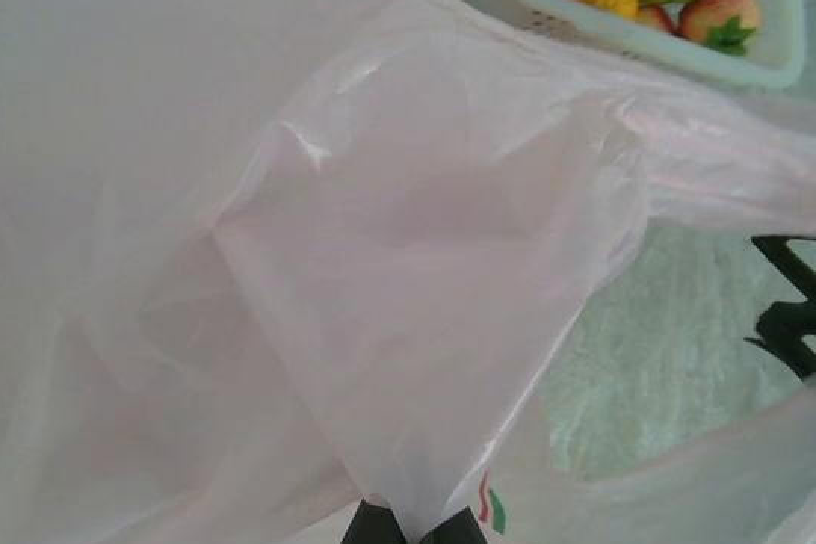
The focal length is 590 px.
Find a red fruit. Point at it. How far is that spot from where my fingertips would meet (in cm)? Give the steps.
Where the fingertips would meet: at (411, 481), depth ≈ 9.6 cm
Red fruit: at (723, 18), depth ≈ 41.3 cm
Ahead = object depth - fingertip depth = 41.3 - 9.6 = 31.7 cm
Right of the fingertips ≈ 22.4 cm
Down from the fingertips ≈ -21.5 cm
Total distance = √(ahead² + right² + down²) = √(31.7² + 22.4² + (-21.5)²) = 44.4 cm
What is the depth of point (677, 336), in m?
0.476
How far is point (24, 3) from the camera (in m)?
0.309
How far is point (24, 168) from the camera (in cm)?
28.2
